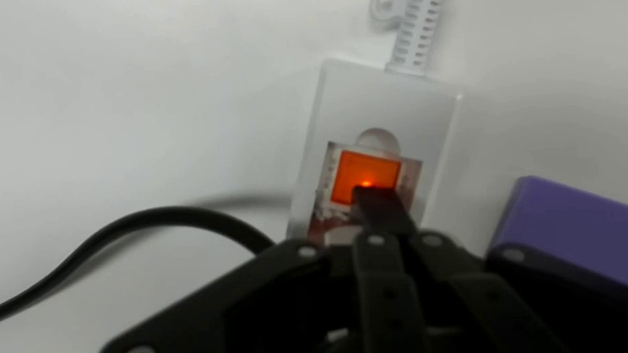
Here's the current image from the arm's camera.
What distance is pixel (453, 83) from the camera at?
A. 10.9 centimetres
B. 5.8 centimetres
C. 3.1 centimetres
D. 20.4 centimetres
D.
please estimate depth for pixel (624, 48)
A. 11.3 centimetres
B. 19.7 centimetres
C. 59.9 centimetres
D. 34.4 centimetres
B.
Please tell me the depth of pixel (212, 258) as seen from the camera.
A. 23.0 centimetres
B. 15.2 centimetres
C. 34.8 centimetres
A.
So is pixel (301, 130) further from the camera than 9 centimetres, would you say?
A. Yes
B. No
A.
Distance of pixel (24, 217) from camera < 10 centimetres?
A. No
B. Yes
A.
